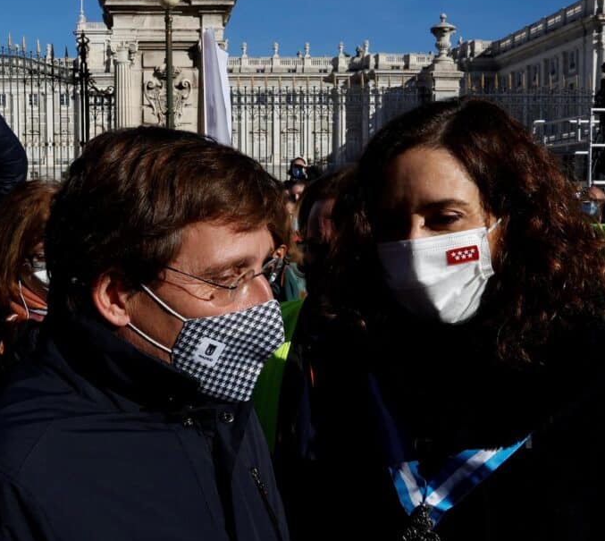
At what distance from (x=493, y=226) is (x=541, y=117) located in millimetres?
16549

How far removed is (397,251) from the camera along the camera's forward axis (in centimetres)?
214

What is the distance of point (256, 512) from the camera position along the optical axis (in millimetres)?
1831

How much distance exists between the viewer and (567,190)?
6.97 ft

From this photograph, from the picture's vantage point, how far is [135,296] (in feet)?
6.01

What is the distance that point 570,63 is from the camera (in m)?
65.6

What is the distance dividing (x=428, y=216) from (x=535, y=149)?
1.03ft

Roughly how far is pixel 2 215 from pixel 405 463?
2.10 m

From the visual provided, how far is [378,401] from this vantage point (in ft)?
6.64

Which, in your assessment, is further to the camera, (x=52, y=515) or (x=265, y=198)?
(x=265, y=198)

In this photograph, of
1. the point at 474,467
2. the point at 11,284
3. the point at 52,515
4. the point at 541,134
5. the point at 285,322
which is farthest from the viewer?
the point at 541,134

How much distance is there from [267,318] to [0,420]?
61 cm

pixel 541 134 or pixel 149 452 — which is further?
pixel 541 134

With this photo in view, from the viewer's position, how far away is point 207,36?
910 cm

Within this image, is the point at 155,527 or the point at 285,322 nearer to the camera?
the point at 155,527

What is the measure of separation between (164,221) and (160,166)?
0.37 feet

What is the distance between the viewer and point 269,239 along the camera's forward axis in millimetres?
1986

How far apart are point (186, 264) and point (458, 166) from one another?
684 millimetres

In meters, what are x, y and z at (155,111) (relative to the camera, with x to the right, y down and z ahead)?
(-2.04, -2.22, 12.36)

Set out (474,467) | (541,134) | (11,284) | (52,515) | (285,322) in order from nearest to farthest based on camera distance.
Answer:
(52,515), (474,467), (285,322), (11,284), (541,134)

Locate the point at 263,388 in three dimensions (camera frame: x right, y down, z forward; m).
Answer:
(-0.10, 0.31, 2.30)

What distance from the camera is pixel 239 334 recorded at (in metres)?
1.90

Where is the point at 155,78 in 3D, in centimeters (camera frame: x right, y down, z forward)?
(-203, -266, 1226)
